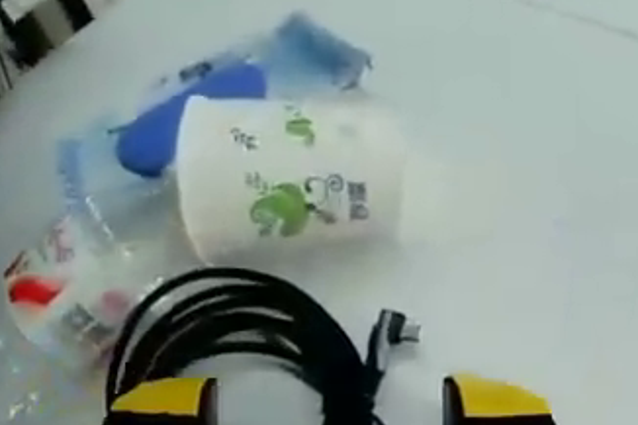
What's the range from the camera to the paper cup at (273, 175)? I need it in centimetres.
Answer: 14.6 centimetres
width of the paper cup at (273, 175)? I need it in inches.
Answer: 2.2 inches
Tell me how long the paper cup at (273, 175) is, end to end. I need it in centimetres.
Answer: 8.2 centimetres
